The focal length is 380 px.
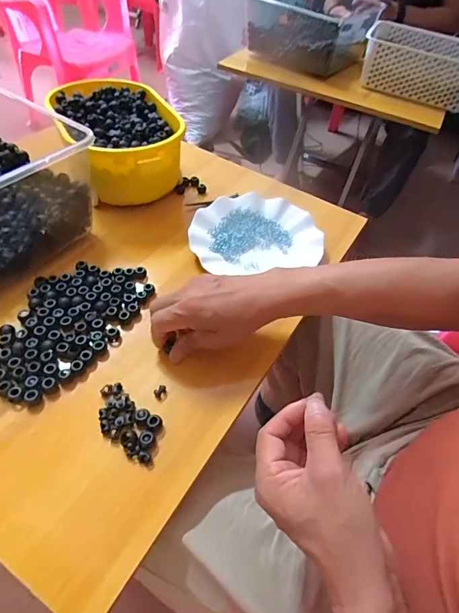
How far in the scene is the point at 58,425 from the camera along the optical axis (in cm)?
37.8

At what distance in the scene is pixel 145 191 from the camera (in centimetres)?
57.1

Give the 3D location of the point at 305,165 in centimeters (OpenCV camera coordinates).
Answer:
(32.7, -60.7, 160.7)

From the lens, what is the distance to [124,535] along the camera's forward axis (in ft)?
1.068

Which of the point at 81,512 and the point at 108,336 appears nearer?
the point at 81,512

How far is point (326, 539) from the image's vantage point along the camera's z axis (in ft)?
0.809

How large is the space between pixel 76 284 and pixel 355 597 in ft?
1.337

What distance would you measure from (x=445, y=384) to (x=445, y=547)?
0.230 m

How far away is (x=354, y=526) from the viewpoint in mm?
246

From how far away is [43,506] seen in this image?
13.18 inches

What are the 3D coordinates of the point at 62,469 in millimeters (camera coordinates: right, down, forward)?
(-148, 145, 355)

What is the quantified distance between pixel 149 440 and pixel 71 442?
76mm

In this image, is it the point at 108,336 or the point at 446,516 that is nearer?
the point at 446,516

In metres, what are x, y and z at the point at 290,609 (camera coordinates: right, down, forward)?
(0.051, 0.248, 0.321)

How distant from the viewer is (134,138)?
554 mm

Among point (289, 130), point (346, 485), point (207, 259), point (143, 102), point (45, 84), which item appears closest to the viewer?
point (346, 485)

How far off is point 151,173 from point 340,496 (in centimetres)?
46.3

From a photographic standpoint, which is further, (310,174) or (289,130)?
(310,174)

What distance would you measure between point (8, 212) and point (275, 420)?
0.422 meters

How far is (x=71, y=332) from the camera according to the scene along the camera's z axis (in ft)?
1.407

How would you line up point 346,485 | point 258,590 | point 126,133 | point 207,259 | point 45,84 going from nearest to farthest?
point 346,485, point 258,590, point 207,259, point 126,133, point 45,84

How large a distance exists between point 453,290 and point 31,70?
1.790 metres

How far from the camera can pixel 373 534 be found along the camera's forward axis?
0.243 meters
